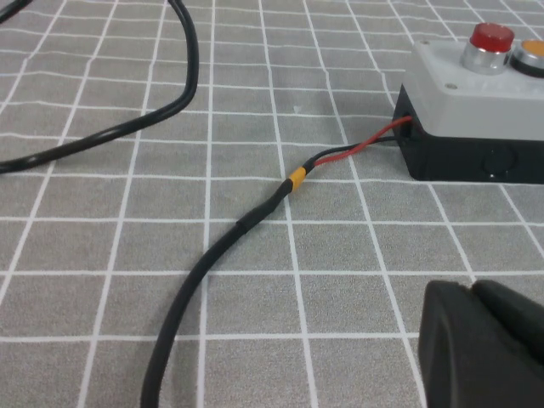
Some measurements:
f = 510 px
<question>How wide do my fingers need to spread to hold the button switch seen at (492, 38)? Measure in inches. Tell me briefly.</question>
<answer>1.0 inches wide.</answer>
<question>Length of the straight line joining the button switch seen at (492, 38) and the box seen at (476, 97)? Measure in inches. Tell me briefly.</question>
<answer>About 1.5 inches.</answer>
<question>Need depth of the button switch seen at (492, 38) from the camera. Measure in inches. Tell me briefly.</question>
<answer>12.0 inches.</answer>
